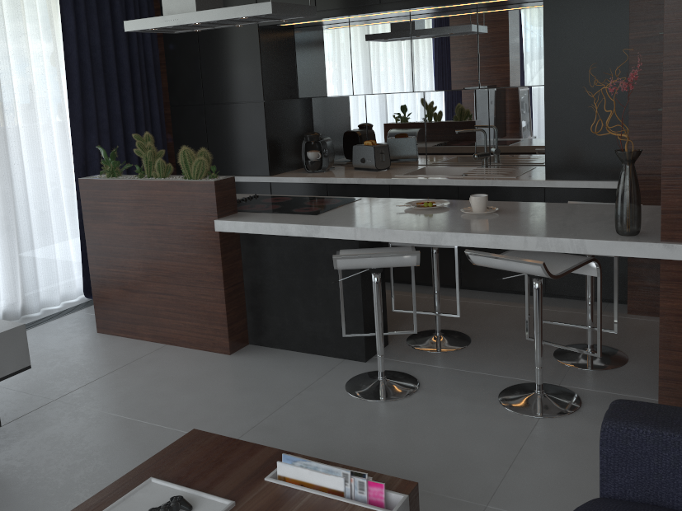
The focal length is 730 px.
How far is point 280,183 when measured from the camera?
5431 millimetres

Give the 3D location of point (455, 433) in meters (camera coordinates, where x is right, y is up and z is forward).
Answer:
(0.46, -0.72, 3.02)

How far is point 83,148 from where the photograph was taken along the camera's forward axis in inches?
202

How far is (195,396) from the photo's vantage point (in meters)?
3.52

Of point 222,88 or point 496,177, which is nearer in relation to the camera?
point 496,177

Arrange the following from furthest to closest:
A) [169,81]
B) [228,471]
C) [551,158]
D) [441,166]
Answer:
[169,81] → [441,166] → [551,158] → [228,471]

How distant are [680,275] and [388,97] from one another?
3199mm

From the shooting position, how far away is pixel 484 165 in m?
5.16

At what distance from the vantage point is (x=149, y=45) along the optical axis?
220 inches

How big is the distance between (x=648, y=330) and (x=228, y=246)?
232 centimetres

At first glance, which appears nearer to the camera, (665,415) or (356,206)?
(665,415)

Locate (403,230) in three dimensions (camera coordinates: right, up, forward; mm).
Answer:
(282, 115, 3285)

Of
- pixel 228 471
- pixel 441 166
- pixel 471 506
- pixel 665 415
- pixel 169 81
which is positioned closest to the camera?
pixel 665 415

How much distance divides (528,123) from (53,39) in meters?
3.34

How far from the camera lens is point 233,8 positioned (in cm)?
375

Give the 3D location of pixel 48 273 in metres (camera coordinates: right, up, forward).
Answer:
(-2.03, -0.12, 5.03)

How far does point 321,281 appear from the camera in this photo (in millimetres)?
3822

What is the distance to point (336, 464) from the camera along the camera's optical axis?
2.17 metres

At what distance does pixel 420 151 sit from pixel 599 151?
157 centimetres

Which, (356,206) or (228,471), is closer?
(228,471)

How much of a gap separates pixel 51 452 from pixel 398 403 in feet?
4.89

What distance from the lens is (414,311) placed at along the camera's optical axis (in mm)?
3620

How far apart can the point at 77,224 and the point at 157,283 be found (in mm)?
1374
